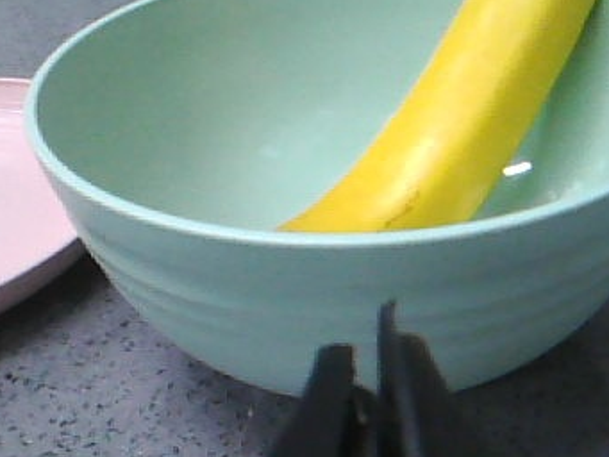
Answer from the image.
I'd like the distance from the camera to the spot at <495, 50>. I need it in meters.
About 0.284 m.
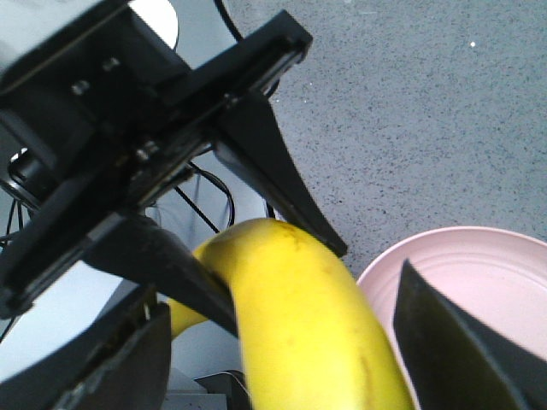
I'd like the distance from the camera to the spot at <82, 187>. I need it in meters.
About 0.146 m.
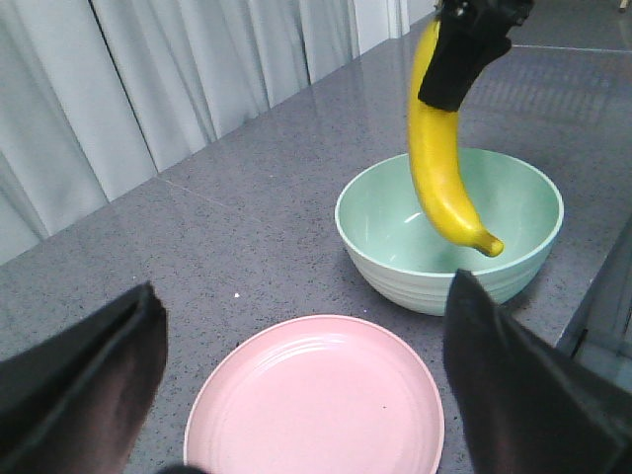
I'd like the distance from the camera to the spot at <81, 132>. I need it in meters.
About 0.694 m.
